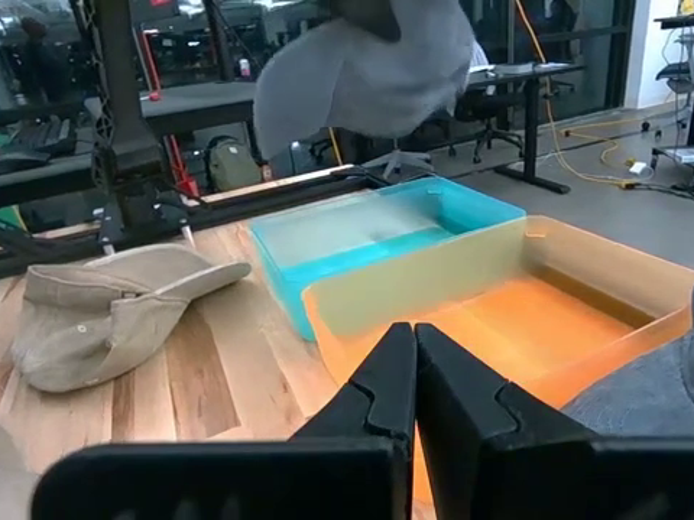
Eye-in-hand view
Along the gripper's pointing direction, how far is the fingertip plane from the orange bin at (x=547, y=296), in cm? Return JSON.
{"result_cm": 32.1}
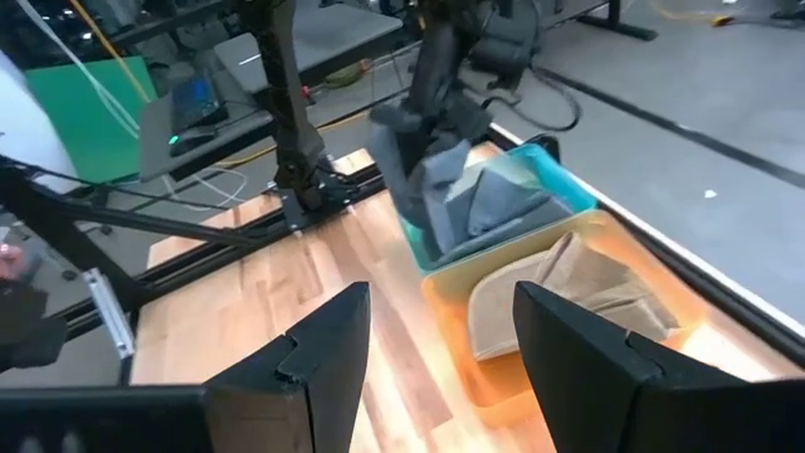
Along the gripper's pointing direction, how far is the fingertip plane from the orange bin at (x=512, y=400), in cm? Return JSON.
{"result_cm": 22.0}
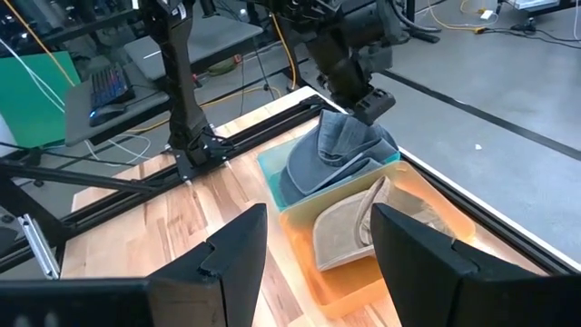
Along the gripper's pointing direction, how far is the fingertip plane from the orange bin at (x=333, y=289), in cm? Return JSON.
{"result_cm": 26.9}
